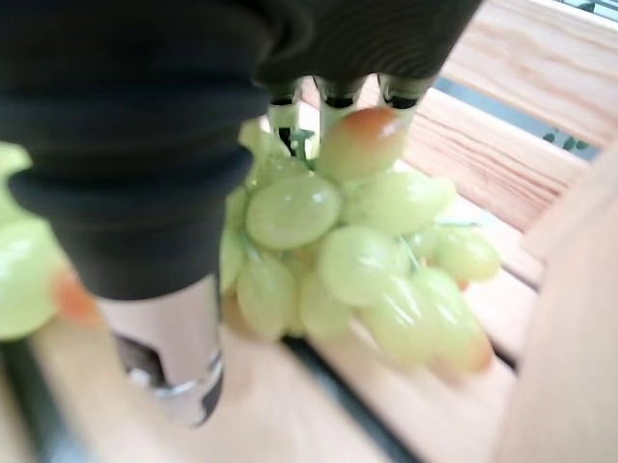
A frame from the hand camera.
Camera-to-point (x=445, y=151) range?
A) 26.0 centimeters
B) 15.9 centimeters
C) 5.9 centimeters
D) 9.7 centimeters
A
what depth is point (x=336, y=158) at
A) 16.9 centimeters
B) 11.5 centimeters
B
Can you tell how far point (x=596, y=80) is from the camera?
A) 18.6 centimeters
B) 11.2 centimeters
A
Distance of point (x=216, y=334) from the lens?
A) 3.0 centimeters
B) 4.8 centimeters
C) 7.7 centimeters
C
